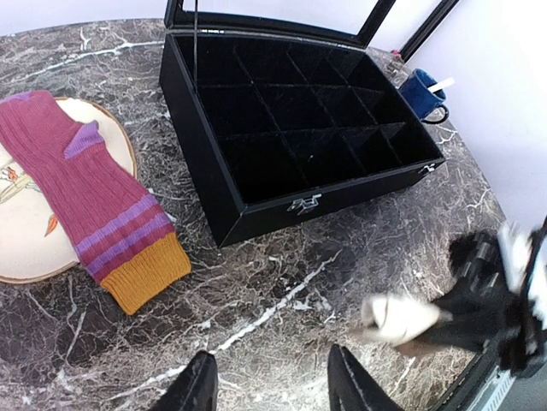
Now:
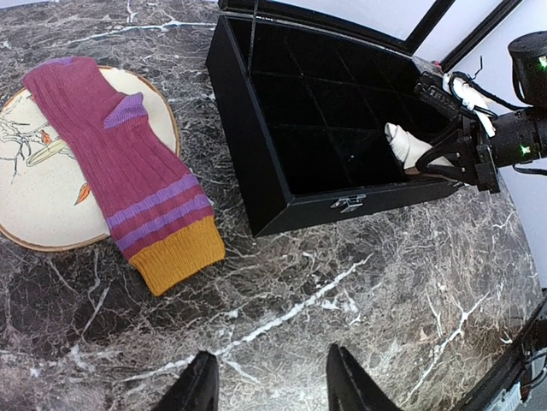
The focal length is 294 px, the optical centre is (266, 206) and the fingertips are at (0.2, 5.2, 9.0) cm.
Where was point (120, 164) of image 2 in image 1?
[82, 193]
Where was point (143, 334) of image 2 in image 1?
[122, 353]
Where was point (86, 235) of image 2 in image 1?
[58, 263]
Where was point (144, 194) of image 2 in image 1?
[106, 219]
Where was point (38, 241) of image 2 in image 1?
[14, 275]
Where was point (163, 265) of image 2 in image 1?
[133, 285]
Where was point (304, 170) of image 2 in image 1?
[262, 177]
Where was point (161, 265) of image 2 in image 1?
[130, 285]
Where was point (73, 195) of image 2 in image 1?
[43, 227]
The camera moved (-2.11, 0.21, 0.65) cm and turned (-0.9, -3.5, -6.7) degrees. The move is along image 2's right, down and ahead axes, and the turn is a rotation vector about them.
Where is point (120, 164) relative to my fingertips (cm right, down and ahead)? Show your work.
Match in image 1: (82, 193)
Lens distortion: too large to triangulate
Estimated depth ≈ 23.1 cm
Right of the camera ≈ -12.6 cm
Down from the camera ≈ -3.6 cm
From the fingertips = (right, down, depth) − fingertips = (-12.6, -3.6, 23.1) − (0.2, 5.2, 9.0) = (-12.8, -8.8, 14.1) cm
Between the fingers? no
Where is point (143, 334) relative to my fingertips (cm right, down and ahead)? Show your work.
Match in image 1: (122, 353)
Lens distortion: too large to triangulate
Estimated depth ≈ 20.4 cm
Right of the camera ≈ -9.7 cm
Down from the camera ≈ 10.1 cm
From the fingertips = (right, down, depth) − fingertips = (-9.7, 10.1, 20.4) − (0.2, 5.2, 9.0) = (-9.9, 4.9, 11.4) cm
Between the fingers? no
